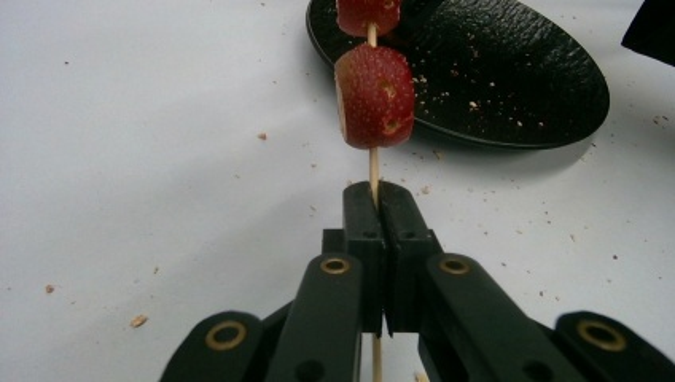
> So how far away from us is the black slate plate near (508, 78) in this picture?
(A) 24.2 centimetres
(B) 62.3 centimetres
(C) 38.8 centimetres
A
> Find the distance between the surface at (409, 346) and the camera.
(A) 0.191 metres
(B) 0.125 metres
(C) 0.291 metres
B
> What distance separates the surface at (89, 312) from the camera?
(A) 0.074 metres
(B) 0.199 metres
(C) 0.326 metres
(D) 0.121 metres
D
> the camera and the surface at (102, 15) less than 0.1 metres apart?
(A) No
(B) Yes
A
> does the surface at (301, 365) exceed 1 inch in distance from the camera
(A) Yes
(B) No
A
